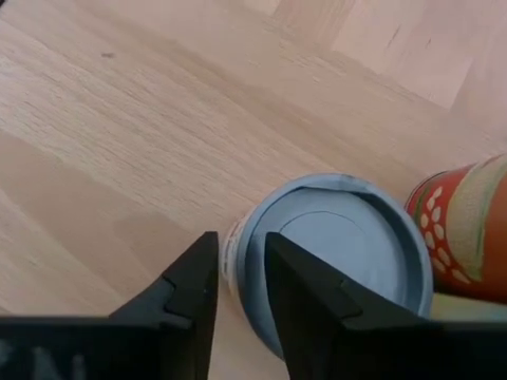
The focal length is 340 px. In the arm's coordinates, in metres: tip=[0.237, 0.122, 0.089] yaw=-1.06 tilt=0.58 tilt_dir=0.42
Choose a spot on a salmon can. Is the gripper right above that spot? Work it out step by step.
Salmon can: at (477, 207)
Where the gripper would land: (241, 246)
Error right in the picture ≈ 0.094 m
Error up in the picture ≈ 0.016 m
Picture right, in the arm's axes = (cos(yaw), sin(yaw)) = (cos(-1.06), sin(-1.06)) = (0.489, -0.872)
Picture up, in the arm's axes = (-sin(yaw), cos(yaw)) = (0.872, 0.489)
Move = error right × picture right + error up × picture up = 0.094 × (0.489, -0.872) + 0.016 × (0.872, 0.489) = (0.060, -0.074) m
Target = tip + move = (0.237, 0.122) + (0.060, -0.074) = (0.297, 0.048) m
Distance to move = √(0.060² + (-0.074)²) = 0.095 m
Lined up (within 0.02 m)? 0.095 ≥ 0.02, so no
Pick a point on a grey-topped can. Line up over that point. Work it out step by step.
Grey-topped can: at (327, 210)
Where the gripper would land: (241, 246)
Error right in the picture ≈ 0.031 m
Error up in the picture ≈ 0.012 m
Picture right, in the arm's axes = (cos(yaw), sin(yaw)) = (cos(-1.06), sin(-1.06)) = (0.489, -0.872)
Picture up, in the arm's axes = (-sin(yaw), cos(yaw)) = (0.872, 0.489)
Move = error right × picture right + error up × picture up = 0.031 × (0.489, -0.872) + 0.012 × (0.872, 0.489) = (0.026, -0.021) m
Target = tip + move = (0.237, 0.122) + (0.026, -0.021) = (0.263, 0.101) m
Distance to move = √(0.026² + (-0.021)²) = 0.033 m
Lined up before moving (within 0.02 m)? 0.033 ≥ 0.02, so no
